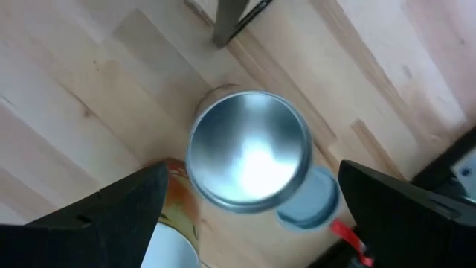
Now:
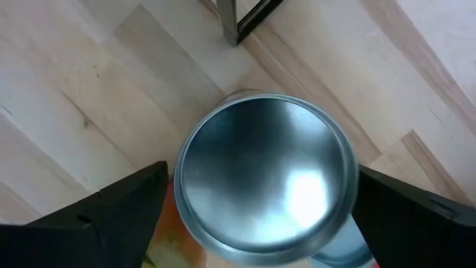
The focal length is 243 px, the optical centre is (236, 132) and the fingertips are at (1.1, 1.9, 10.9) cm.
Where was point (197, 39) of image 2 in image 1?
[188, 41]
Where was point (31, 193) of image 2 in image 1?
[34, 179]
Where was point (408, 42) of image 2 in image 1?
[356, 50]
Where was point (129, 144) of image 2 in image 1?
[126, 131]
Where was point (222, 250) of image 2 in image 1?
[223, 203]
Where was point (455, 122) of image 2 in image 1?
[391, 114]
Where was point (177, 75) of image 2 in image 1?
[170, 71]
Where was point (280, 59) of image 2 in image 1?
[256, 59]
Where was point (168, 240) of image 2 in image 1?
[175, 204]
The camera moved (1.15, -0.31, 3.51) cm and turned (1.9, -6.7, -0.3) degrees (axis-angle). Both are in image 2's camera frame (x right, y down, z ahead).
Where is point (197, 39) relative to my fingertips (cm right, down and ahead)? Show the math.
Match in image 1: (188, 41)
Lens distortion: small
Without the rotation = (188, 41) rotated by (-1.9, 6.7, 0.3) degrees = (218, 51)
Shift in x = 218 − 197 = 21 px
Pixels from centre = 218 − 236 = -18 px
Depth = (focal length × move right − pixels from centre × move ahead) ÷ shift = (243 × 1.15 − (-18) × 3.51) ÷ 21 = (279.45 − (-63.18)) ÷ 21 = 342.63 ÷ 21 = 16.3 cm
Right of the camera = (x − centre x) × depth ÷ focal length = (197 − 236) × 16.3 ÷ 243 = -2.6 cm
Down from the camera = (y − centre y) × depth ÷ focal length = (39 − 132) × 16.3 ÷ 243 = -6.2 cm
Offset = (right, down, depth) − fingertips = (-2.6, -6.2, 16.3) − (1.1, 1.9, 10.9) = (-3.7, -8.1, 5.4) cm
Between the fingers? no
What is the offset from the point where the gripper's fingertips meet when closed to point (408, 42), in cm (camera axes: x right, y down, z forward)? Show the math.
Match in image 1: (356, 50)
Lens distortion: small, but the point shifts too little to triangulate reliably
Estimated depth ≈ 16.9 cm
Right of the camera = (x − centre x) × depth ÷ focal length = (408 − 236) × 16.9 ÷ 243 = 12.0 cm
Down from the camera = (y − centre y) × depth ÷ focal length = (42 − 132) × 16.9 ÷ 243 = -6.3 cm
Offset = (right, down, depth) − fingertips = (12.0, -6.3, 16.9) − (1.1, 1.9, 10.9) = (10.9, -8.2, 6.0) cm
Between the fingers? no
